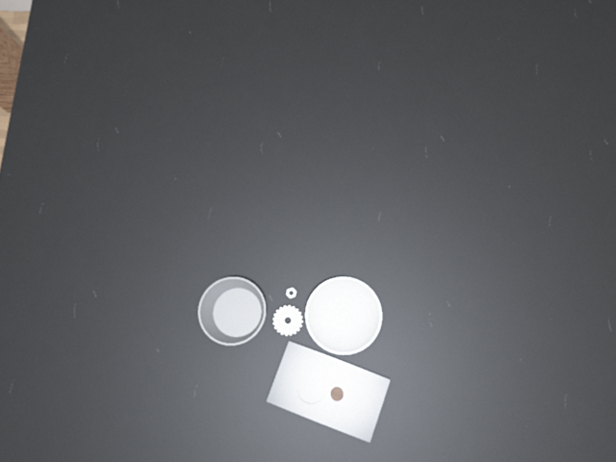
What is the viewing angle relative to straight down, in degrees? 13
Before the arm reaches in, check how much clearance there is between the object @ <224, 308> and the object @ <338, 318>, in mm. 69
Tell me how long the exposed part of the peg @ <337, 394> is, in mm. 9
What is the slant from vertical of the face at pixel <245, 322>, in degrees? 90
